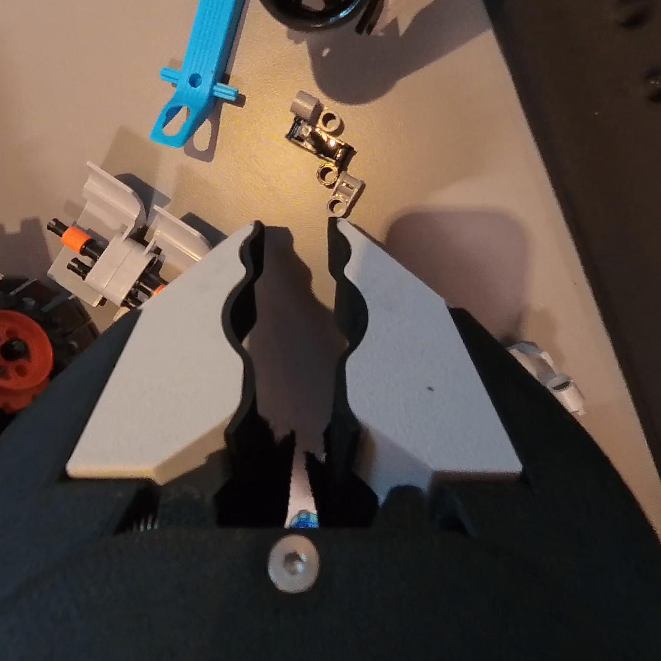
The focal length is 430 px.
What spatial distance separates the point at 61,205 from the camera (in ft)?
0.504

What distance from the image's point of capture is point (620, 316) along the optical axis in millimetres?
143

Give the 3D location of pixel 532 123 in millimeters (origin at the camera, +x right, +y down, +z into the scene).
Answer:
(65, -68, 135)

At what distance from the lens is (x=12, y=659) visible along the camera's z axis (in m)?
0.045

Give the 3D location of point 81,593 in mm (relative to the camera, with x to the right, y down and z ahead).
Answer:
(-28, 28, 50)

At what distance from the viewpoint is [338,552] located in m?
0.055

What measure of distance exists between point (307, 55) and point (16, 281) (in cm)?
13.1

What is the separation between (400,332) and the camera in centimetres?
9.0

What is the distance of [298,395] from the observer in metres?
0.170

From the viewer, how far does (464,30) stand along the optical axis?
0.423 ft

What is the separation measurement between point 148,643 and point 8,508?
2.9 cm

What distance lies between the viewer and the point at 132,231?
0.147 m

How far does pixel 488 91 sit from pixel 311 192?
0.067m

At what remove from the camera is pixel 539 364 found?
0.148m

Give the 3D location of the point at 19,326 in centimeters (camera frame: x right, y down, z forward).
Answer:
(-11.5, -0.2, 15.1)

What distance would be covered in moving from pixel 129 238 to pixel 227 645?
0.442 ft
